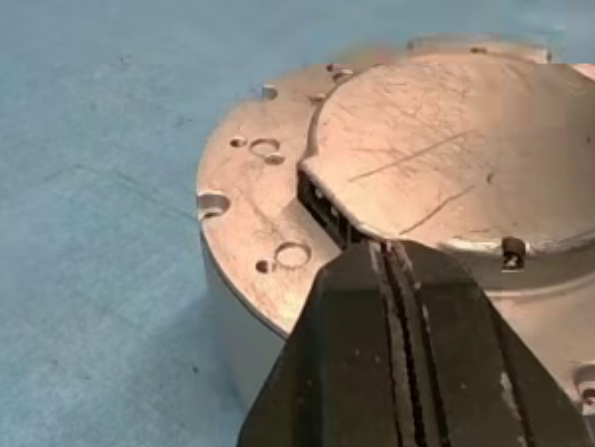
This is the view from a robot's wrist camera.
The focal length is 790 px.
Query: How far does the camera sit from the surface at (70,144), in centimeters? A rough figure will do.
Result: About 20 cm
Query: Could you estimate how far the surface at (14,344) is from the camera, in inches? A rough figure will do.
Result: About 6 in
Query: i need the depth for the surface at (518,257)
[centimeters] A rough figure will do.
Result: About 11 cm
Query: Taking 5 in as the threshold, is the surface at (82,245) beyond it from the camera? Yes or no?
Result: Yes
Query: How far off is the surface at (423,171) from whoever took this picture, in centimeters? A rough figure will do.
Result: About 12 cm
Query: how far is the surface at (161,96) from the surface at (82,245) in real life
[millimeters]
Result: About 66 mm
